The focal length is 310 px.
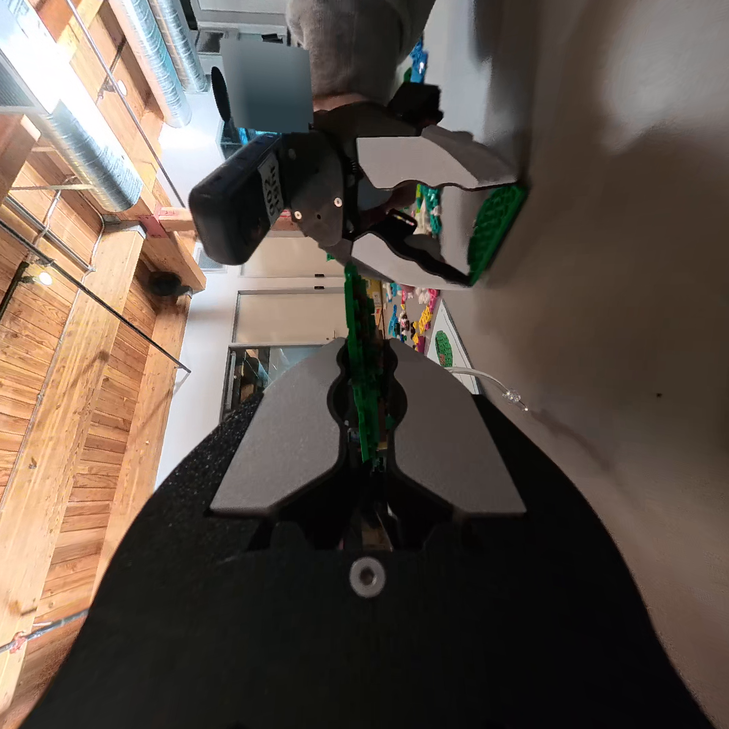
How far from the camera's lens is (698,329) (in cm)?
8.4

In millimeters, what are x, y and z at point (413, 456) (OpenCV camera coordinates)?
(12, 22, 75)

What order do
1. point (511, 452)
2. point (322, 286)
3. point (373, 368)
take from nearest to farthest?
point (511, 452), point (373, 368), point (322, 286)

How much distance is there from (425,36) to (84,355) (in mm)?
3697

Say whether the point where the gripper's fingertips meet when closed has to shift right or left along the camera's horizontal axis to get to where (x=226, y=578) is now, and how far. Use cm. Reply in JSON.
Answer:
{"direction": "left", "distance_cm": 2.3}

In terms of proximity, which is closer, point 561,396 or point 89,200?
point 561,396

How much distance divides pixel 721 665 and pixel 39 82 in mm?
3239

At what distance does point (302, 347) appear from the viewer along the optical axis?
453.7cm

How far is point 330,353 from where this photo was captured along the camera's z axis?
4.47 inches

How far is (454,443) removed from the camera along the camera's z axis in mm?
78

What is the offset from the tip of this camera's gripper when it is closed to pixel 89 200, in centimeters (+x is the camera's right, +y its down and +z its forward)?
(-291.0, -172.6, 309.5)

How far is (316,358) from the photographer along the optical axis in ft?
0.364

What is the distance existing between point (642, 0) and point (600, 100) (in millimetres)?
24

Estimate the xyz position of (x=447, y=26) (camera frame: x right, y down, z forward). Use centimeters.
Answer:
(7.2, -29.3, 26.5)

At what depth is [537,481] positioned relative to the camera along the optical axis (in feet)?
0.227

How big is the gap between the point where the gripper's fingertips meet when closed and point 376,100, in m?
0.208

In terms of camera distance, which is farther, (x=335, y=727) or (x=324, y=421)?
(x=324, y=421)

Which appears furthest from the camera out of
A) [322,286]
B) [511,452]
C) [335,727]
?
[322,286]

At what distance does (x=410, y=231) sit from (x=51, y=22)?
15.605 ft

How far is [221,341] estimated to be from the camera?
4.412 metres

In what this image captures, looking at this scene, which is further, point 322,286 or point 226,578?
point 322,286

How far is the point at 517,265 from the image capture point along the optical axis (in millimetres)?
169

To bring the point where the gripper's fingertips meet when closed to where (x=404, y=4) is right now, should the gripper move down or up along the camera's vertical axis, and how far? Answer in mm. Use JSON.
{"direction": "up", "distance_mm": 234}

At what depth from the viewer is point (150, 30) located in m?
3.350

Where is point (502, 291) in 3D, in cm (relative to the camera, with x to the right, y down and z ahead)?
(8.4, -4.4, 18.5)

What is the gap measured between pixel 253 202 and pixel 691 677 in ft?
0.872

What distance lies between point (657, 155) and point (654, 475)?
0.100m
